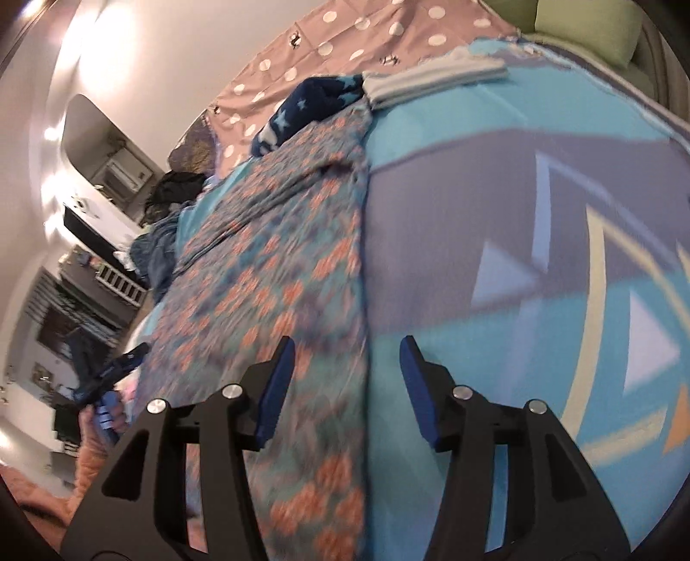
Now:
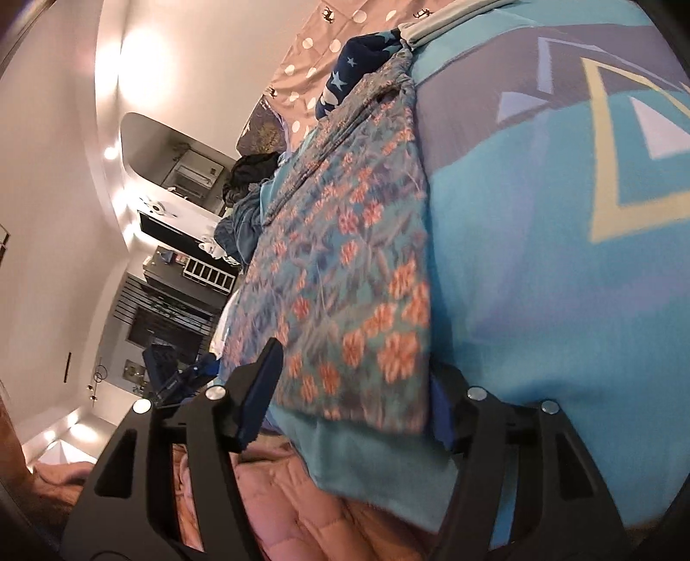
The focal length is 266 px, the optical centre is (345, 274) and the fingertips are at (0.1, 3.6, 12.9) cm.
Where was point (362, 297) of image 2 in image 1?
[286, 461]
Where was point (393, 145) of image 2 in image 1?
[330, 263]
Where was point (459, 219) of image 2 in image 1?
[407, 429]
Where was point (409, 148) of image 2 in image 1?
[352, 289]
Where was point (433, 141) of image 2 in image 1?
[383, 285]
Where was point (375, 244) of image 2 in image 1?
[301, 410]
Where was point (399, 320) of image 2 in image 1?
[333, 514]
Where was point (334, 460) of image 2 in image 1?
out of view
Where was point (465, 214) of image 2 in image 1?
[413, 424]
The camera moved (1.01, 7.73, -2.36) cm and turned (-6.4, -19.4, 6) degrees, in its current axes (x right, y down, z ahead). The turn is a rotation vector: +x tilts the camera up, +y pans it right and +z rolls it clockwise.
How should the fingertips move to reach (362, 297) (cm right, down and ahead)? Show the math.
Same point in image 1: (286, 461)
Lens distortion: too large to triangulate
Estimated depth ~ 14.4 cm
Right of the camera = (x - centre x) * depth / focal length = (362 - 345) * 14.4 / 266 = 0.9 cm
Down from the camera = (y - centre y) * depth / focal length = (297 - 274) * 14.4 / 266 = 1.2 cm
Offset = (right, down, depth) - fingertips = (0.9, 1.2, 14.4) - (0.1, 3.6, 12.9) = (0.8, -2.4, 1.5) cm
Would closing now pinch that exact spot? no
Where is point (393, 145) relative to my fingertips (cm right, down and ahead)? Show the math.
Same point in image 1: (330, 263)
Lens distortion: too large to triangulate
Estimated depth ~ 19.6 cm
Right of the camera ~ 3.9 cm
Down from the camera ~ -10.5 cm
Offset = (right, down, depth) - fingertips = (3.9, -10.5, 19.6) - (0.1, 3.6, 12.9) = (3.8, -14.1, 6.7) cm
Would closing now pinch that exact spot? no
